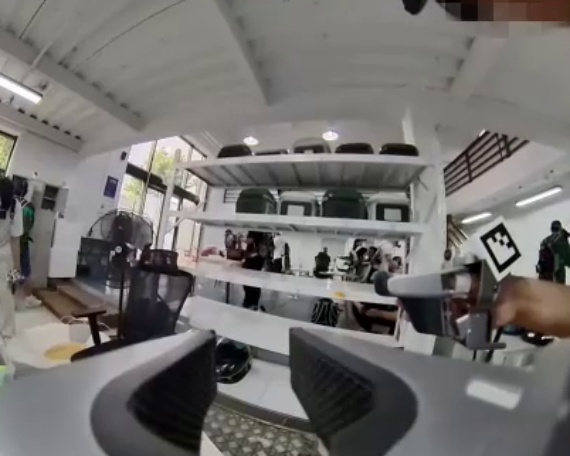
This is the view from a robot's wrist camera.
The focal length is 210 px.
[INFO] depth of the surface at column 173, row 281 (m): 1.3
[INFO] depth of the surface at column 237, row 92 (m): 2.1
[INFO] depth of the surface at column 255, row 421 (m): 0.6
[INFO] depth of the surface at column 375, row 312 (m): 2.1
